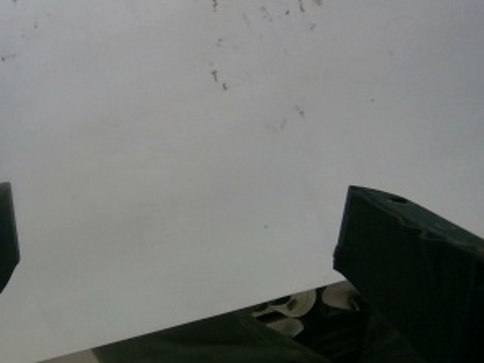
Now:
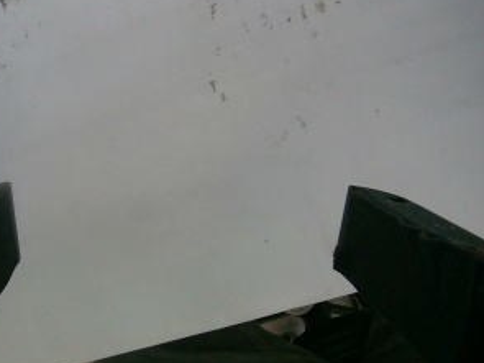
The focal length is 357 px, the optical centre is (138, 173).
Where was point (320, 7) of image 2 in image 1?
[317, 0]
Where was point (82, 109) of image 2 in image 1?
[88, 97]
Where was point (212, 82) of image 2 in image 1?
[214, 73]
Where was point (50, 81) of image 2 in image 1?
[57, 70]
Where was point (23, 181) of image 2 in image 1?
[29, 173]
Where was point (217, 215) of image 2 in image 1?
[218, 202]
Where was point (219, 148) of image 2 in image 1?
[220, 136]
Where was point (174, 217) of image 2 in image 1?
[177, 204]
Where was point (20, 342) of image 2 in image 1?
[23, 329]
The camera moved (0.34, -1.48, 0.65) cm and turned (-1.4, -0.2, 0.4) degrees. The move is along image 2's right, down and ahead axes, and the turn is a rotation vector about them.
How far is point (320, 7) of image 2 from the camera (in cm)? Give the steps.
In image 1: (317, 0)
Lens distortion: small
Without the rotation = (317, 0) rotated by (1.4, 0.2, -0.4) degrees = (320, -12)
Parallax in y = -12 − 7 = -19 px
Pixels from centre = -12 − 173 = -185 px
Depth = (focal length × move down − pixels from centre × move ahead) / parallax = (357 × (-1.48) − (-185) × 0.65) / (-19) = (-528.36 − (-120.25)) / (-19) = -408.11 / (-19) = 21.5 cm
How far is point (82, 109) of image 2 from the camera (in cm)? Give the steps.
In image 1: (88, 97)
Lens distortion: small
Without the rotation = (88, 97) rotated by (1.4, 0.2, -0.4) degrees = (88, 88)
Parallax in y = 88 − 109 = -21 px
Pixels from centre = 88 − 173 = -85 px
Depth = (focal length × move down − pixels from centre × move ahead) / parallax = (357 × (-1.48) − (-85) × 0.65) / (-21) = (-528.36 − (-55.25)) / (-21) = -473.11 / (-21) = 22.5 cm
